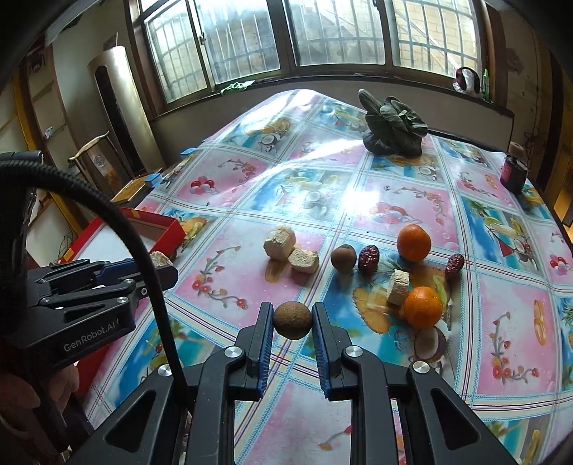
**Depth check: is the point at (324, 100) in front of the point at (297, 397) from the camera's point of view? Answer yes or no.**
No.

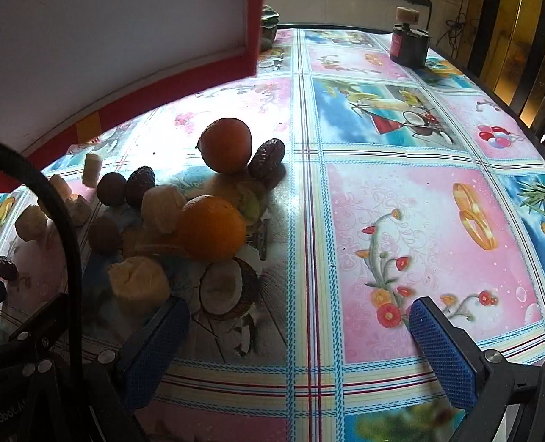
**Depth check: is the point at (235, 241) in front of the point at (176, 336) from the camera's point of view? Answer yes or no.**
No.

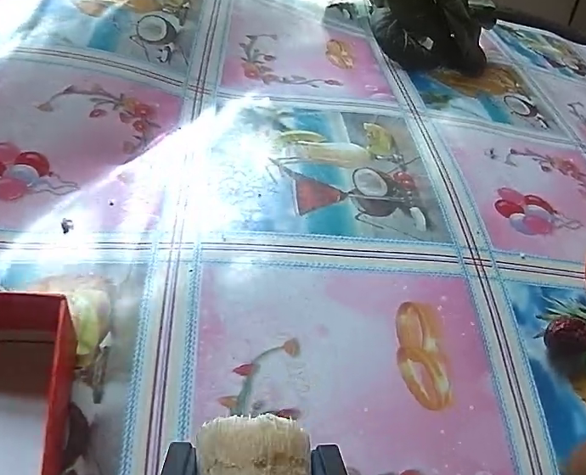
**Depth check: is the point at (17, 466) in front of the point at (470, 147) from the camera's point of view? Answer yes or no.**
Yes.

